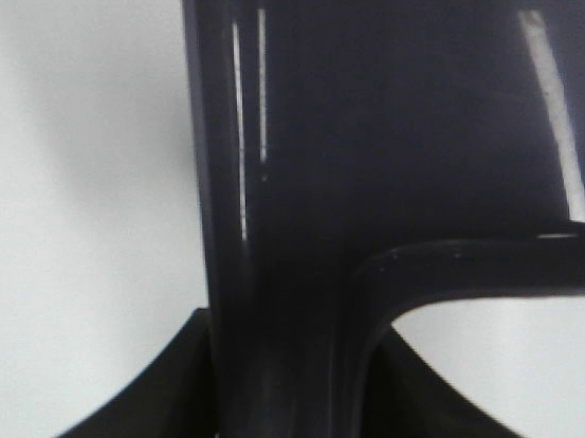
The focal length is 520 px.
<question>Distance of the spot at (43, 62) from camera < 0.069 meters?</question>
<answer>No.</answer>
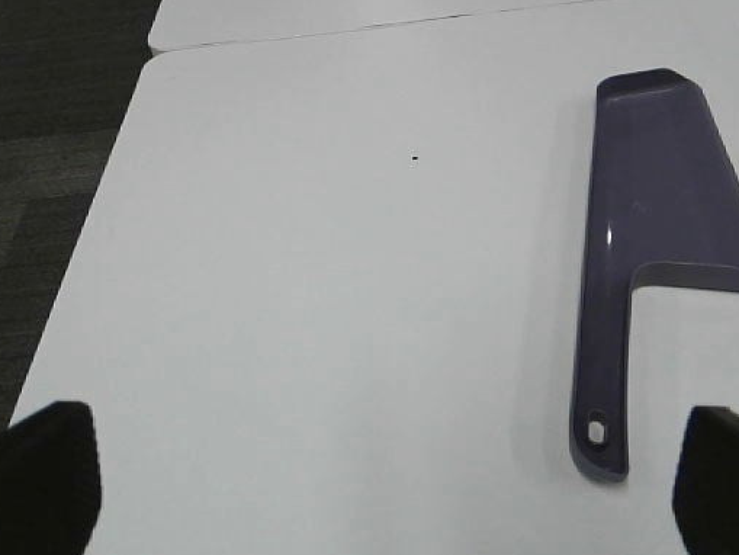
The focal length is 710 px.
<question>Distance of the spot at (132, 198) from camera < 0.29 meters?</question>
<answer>No.</answer>
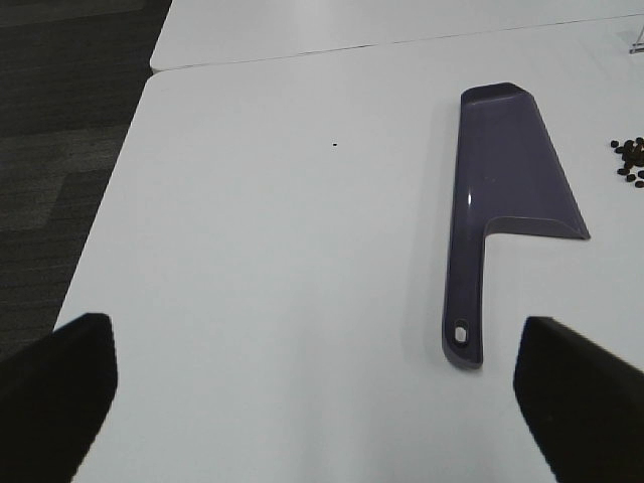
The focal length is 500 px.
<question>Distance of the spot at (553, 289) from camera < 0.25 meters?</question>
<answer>No.</answer>
